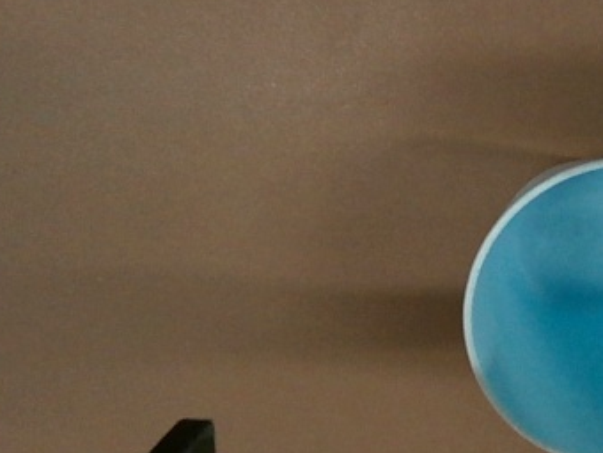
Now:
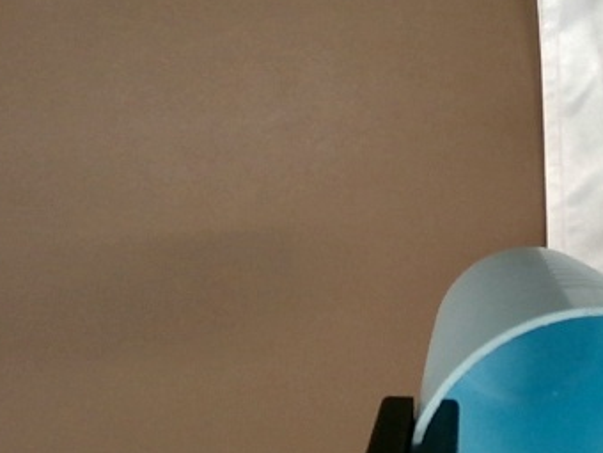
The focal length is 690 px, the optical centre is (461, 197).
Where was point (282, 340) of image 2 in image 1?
[281, 451]
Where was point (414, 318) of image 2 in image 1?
[504, 448]
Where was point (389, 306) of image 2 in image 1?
[466, 423]
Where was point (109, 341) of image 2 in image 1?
out of view
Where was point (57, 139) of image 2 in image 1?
out of view
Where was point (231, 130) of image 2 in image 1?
[234, 92]
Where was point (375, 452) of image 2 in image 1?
on the gripper
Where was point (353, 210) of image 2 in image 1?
[429, 258]
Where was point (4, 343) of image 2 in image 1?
out of view
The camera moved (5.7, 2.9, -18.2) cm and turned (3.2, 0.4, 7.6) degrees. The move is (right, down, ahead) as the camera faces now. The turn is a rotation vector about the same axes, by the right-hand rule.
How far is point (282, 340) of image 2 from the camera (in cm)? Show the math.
In image 1: (281, 451)
Lens distortion: small
Corrected for the turn = (281, 451) rotated by (-3.2, -0.4, -7.6) degrees = (310, 519)
Parallax in y = 519 − 340 = 179 px
Pixels from centre = 519 − 197 = 322 px
Depth = (focal length × move down − pixels from centre × move ahead) / parallax = (690 × 2.9 − 322 × (-18.2)) / 179 = (2001 − (-5860.4)) / 179 = 7861.4 / 179 = 43.9 cm
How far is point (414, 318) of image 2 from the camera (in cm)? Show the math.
In image 1: (504, 448)
Lens distortion: small
Corrected for the turn = (504, 448) rotated by (-3.2, -0.4, -7.6) degrees = (536, 484)
Parallax in y = 484 − 318 = 166 px
Pixels from centre = 484 − 197 = 287 px
Depth = (focal length × move down − pixels from centre × move ahead) / parallax = (690 × 2.9 − 287 × (-18.2)) / 166 = (2001 − (-5223.4)) / 166 = 7224.4 / 166 = 43.5 cm
